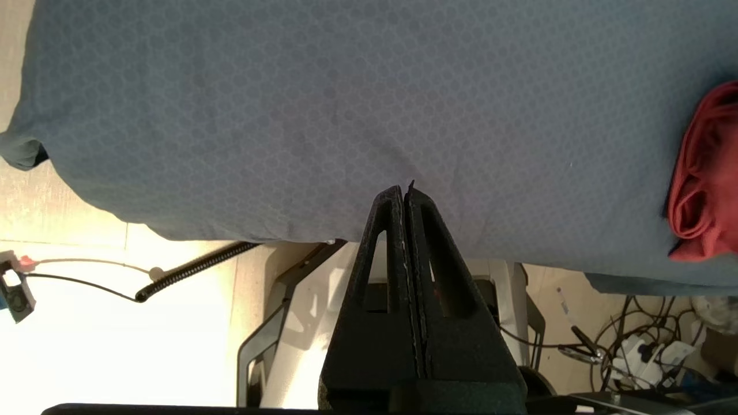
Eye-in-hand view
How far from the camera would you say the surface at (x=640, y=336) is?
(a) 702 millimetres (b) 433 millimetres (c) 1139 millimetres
(c) 1139 millimetres
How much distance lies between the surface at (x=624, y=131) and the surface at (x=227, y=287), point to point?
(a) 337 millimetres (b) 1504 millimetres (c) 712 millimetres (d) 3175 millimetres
(c) 712 millimetres
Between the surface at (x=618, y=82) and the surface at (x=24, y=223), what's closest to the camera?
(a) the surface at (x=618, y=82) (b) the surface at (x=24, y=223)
(a) the surface at (x=618, y=82)
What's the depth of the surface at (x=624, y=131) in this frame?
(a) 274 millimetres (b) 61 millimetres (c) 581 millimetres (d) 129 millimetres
(a) 274 millimetres
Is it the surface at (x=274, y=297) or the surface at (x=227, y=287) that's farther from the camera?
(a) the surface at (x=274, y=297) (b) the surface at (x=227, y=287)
(b) the surface at (x=227, y=287)
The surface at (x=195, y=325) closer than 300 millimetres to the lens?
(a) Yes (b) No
(b) No
